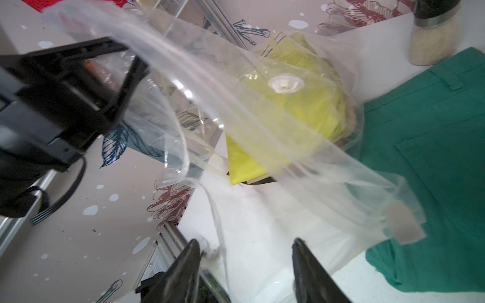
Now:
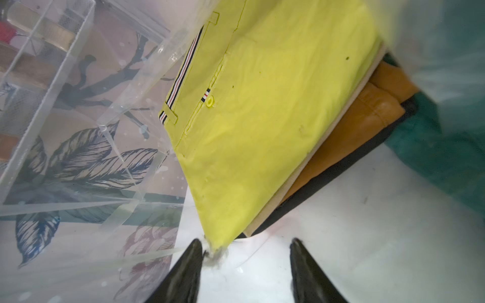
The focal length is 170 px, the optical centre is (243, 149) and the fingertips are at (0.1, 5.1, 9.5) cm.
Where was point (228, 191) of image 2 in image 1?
[248, 161]
